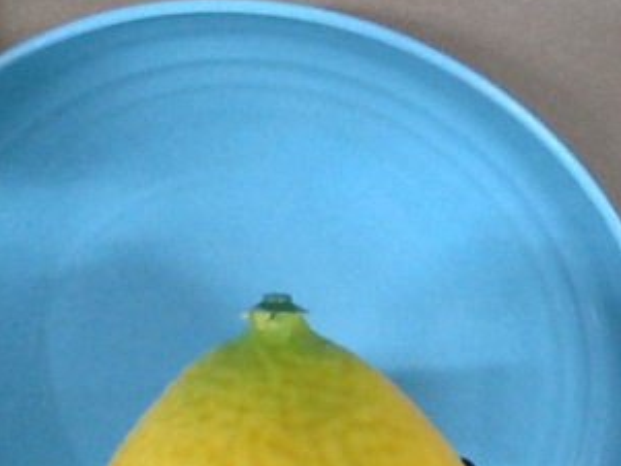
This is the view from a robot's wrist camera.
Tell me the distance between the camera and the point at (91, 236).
Roughly 19.6 cm

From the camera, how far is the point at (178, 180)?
Roughly 19.0 cm

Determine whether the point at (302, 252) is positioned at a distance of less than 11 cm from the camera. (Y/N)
N

